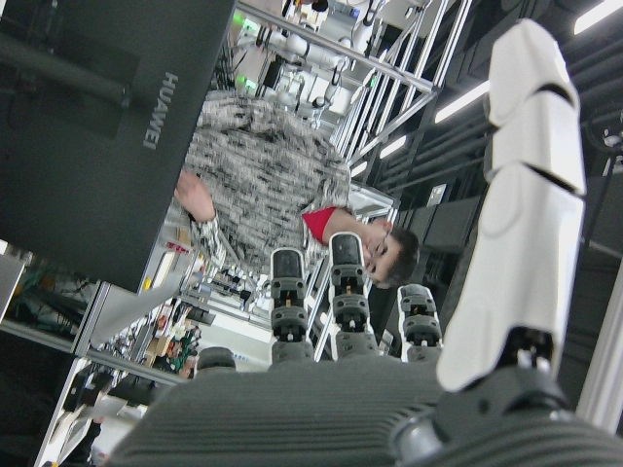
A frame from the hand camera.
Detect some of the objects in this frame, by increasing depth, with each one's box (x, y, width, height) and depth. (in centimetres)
- black Huawei monitor: [0, 0, 236, 291], 65.2 cm
- metal frame: [70, 281, 41, 76], 190.8 cm

